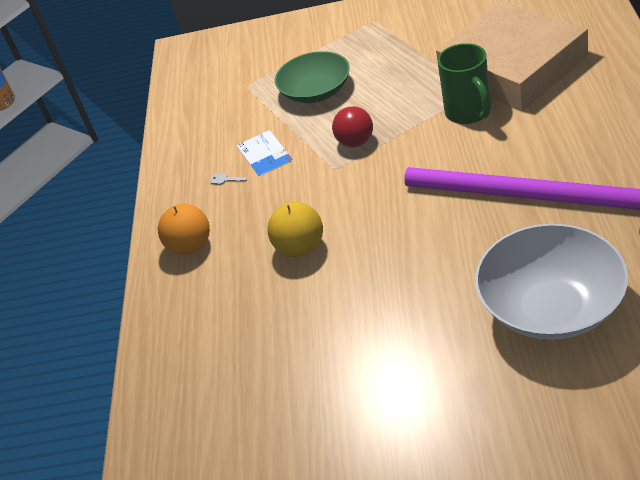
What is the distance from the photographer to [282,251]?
1177mm

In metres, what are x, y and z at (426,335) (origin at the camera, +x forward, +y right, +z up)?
(1.073, 0.119, -0.107)

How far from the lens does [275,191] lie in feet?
4.267

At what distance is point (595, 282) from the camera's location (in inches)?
41.82

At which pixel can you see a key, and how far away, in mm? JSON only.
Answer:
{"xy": [223, 178], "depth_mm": 1338}

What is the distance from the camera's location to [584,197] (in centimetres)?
115.0

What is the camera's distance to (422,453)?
3.172 ft

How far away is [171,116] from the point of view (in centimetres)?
147.6

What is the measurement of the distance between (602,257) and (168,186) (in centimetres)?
61.2

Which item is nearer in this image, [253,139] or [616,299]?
[616,299]

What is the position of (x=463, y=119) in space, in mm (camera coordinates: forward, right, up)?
(1316, 197, 166)

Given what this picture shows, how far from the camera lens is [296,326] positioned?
1121mm

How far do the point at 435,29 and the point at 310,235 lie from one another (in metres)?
0.506

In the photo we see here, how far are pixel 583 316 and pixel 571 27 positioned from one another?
19.51 inches

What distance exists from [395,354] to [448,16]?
0.675m

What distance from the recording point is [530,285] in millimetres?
1088

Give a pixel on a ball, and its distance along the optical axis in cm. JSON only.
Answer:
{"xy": [352, 126], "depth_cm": 129.2}

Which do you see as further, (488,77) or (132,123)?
(132,123)
